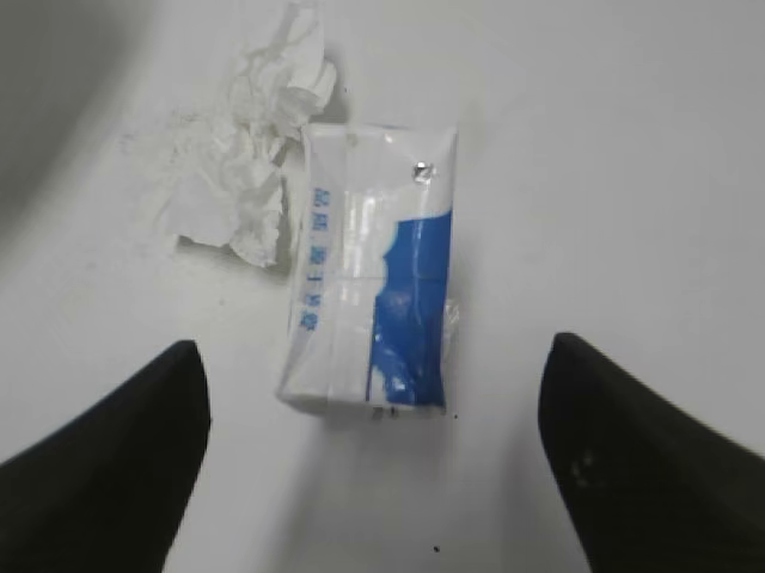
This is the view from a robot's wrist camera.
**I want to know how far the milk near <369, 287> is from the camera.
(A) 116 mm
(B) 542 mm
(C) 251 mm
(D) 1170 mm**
(A)

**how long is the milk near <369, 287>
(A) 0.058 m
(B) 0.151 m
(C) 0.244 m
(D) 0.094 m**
(A)

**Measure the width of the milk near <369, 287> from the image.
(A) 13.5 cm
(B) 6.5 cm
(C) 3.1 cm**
(C)

